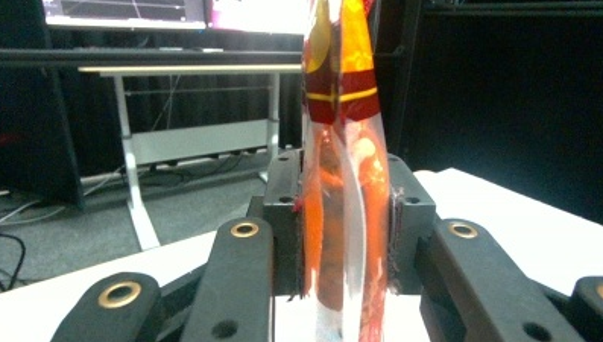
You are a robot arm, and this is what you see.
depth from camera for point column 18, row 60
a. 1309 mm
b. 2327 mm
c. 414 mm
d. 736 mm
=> d.
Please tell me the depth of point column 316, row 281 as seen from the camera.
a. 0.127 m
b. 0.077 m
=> b.
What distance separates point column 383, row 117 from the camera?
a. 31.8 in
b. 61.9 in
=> b.
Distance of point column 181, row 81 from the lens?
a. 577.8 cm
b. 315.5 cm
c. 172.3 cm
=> c.
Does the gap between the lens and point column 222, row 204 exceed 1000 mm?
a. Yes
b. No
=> a.
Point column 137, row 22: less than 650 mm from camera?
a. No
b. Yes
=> a.
